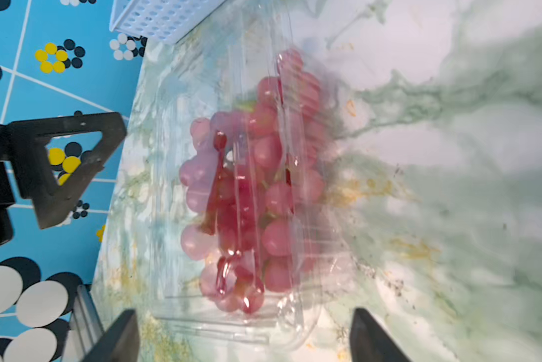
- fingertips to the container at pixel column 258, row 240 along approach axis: 7.8 cm.
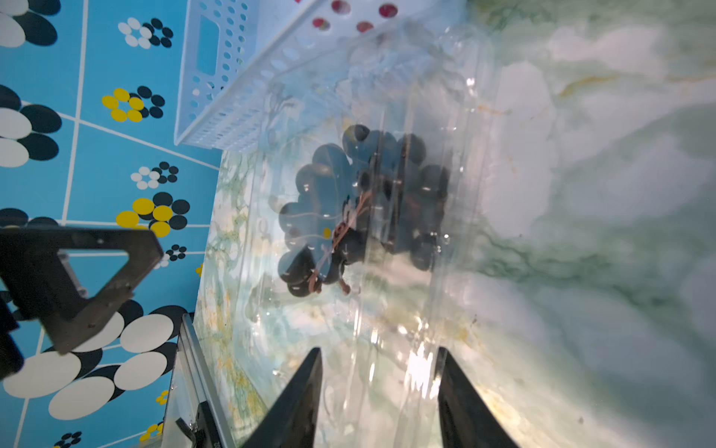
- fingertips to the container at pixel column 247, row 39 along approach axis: 34.7 cm.
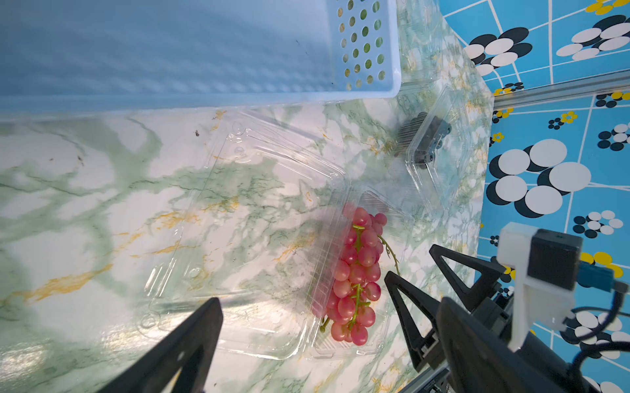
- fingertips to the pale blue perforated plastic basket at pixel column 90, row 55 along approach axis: 10.2 cm.
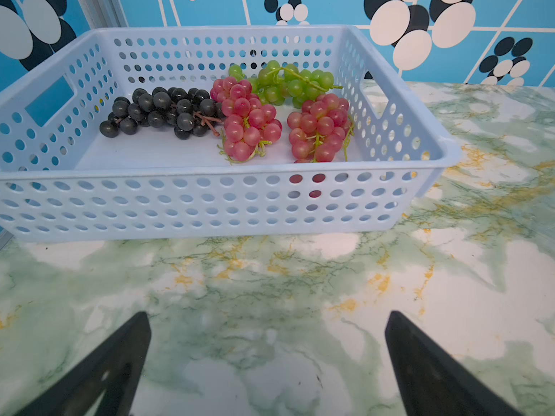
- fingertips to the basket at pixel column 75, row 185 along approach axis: 7.2 cm.
